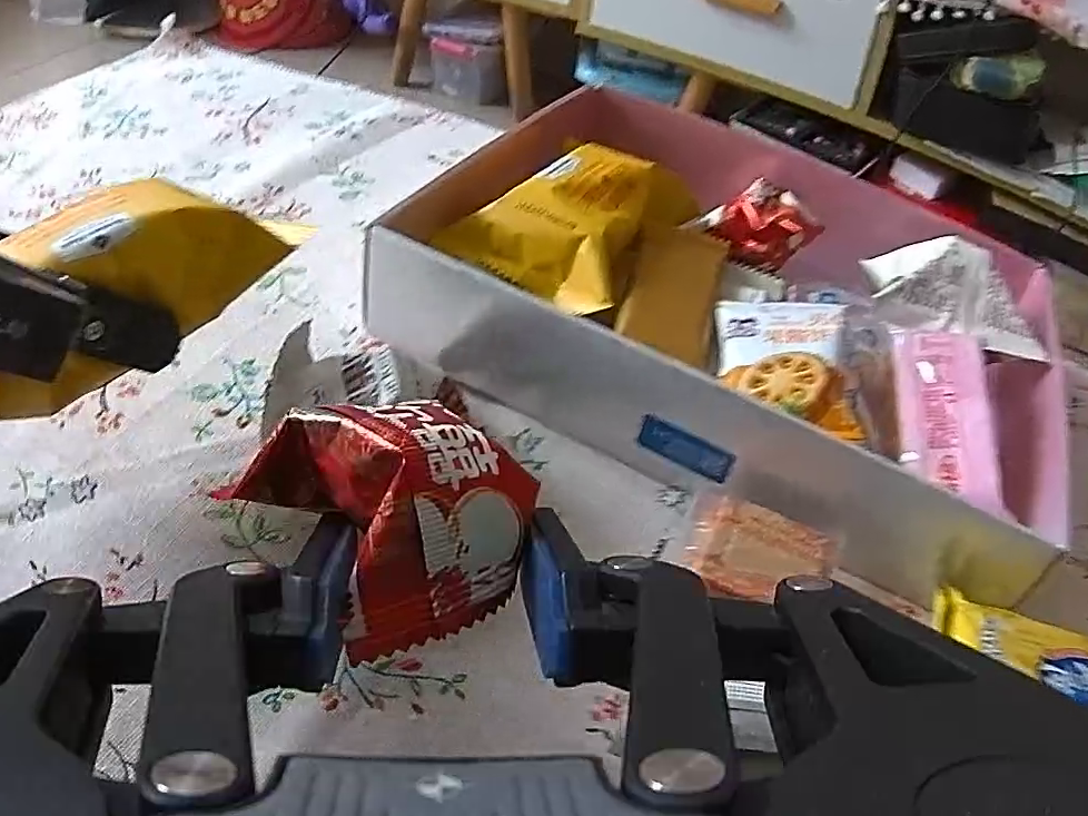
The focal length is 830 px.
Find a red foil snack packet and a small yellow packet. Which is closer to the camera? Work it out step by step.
Red foil snack packet: at (429, 515), depth ~ 12.6 cm
Small yellow packet: at (1038, 649), depth ~ 18.4 cm
Depths: 12.6 < 18.4
Answer: red foil snack packet
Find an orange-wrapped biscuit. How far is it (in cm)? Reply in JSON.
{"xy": [764, 544], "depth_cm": 21.7}
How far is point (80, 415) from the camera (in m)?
0.269
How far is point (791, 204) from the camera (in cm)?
33.9
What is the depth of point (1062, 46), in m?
0.718
